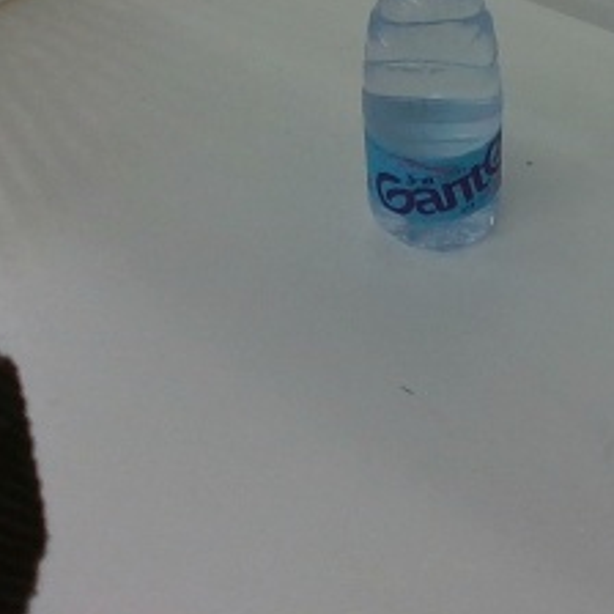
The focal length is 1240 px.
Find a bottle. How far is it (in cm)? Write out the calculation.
Location: (431, 72)
Opposite edges: (365, 78), (497, 78)
Size in pixels = 497 - 365 = 132 px
Physical size: about 6.0 cm
Distance from the camera = focal length * physical size / size in pixels = 1240 * 6.0 / 132 = 56.4 cm
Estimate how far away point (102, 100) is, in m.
0.698
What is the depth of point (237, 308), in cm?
57.0
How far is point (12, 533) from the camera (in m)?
0.117
